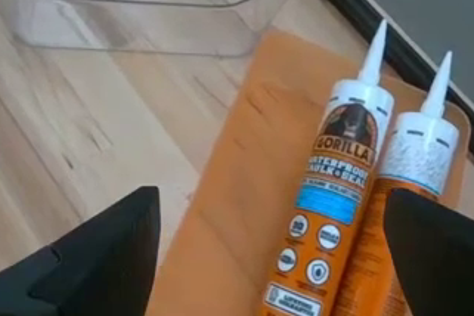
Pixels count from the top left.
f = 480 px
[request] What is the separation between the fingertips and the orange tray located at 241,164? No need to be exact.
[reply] about 0.31 m
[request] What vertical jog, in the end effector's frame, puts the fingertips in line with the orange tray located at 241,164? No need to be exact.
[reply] down 0.13 m
